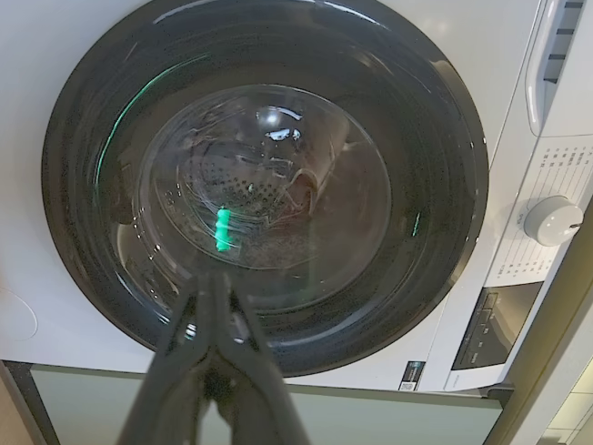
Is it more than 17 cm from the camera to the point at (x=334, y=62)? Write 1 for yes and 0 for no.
1
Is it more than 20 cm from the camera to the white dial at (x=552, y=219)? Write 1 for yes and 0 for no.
1
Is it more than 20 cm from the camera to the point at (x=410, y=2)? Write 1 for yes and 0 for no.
1
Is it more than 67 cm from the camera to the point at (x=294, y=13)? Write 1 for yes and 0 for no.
0
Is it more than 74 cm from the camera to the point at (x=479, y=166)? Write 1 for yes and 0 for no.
0
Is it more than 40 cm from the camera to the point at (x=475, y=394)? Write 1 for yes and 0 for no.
1
